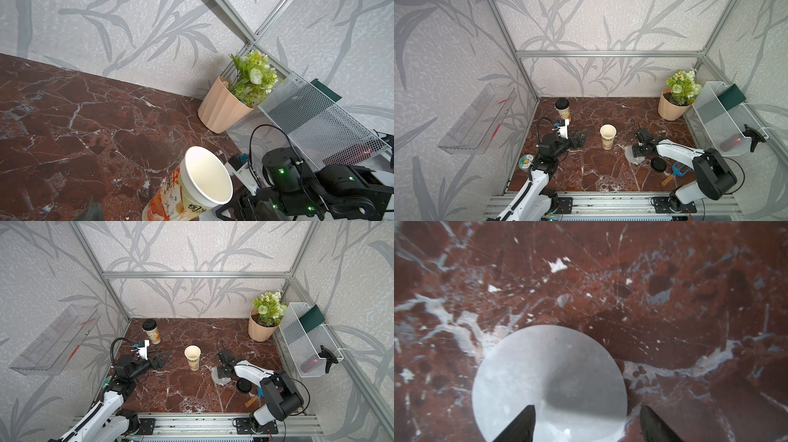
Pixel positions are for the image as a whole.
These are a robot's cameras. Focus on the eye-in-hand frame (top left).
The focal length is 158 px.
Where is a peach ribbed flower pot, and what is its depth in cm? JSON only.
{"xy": [221, 109], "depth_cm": 65.4}
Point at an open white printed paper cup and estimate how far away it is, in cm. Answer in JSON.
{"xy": [174, 206], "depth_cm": 23.5}
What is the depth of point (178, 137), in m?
0.551
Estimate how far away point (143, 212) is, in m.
0.304
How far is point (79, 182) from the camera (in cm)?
28.3
